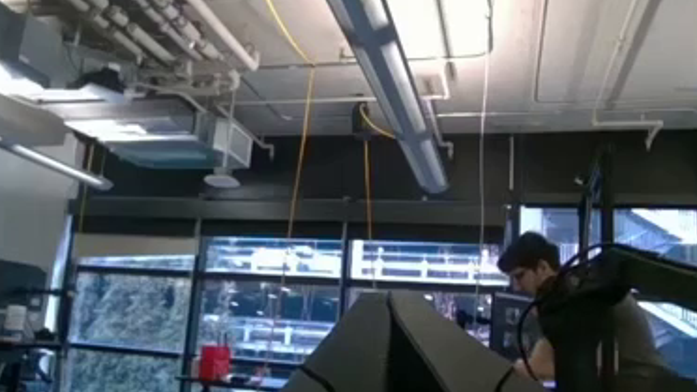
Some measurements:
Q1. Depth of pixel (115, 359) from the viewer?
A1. 509 cm.

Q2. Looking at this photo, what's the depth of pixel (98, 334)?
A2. 521 cm.

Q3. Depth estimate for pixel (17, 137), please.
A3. 475 cm.

